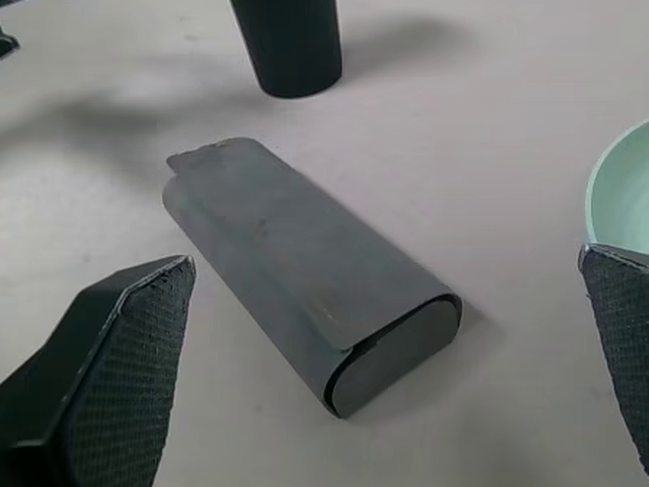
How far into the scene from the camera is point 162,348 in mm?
88

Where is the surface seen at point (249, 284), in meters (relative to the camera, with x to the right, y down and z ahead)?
(-0.029, 0.016, 0.219)

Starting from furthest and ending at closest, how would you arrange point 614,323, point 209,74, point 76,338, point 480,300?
1. point 209,74
2. point 480,300
3. point 614,323
4. point 76,338

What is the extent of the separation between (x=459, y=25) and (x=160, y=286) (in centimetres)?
38.3

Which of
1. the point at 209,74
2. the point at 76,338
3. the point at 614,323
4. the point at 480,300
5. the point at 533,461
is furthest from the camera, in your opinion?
the point at 209,74

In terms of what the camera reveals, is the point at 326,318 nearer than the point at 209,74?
Yes

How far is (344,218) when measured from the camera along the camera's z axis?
22.5 centimetres

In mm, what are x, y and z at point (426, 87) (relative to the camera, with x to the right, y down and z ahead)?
(64, -98, 357)

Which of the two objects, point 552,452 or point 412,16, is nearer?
point 552,452

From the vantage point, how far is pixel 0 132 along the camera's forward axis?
0.413m

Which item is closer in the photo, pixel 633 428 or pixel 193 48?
pixel 633 428

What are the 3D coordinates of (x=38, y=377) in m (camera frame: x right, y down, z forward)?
(-0.032, 0.015, 0.064)

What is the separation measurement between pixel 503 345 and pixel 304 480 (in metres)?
0.083

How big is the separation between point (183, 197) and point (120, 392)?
0.202m

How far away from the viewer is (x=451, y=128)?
318 millimetres

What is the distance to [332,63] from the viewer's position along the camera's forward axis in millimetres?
375

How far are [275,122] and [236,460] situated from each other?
0.226m

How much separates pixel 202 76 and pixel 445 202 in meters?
0.234

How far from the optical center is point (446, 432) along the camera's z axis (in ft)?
0.588

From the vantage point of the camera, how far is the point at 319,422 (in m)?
0.191

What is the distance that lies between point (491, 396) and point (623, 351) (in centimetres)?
10.4

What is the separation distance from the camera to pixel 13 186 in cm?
35.3

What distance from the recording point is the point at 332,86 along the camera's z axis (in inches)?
14.94
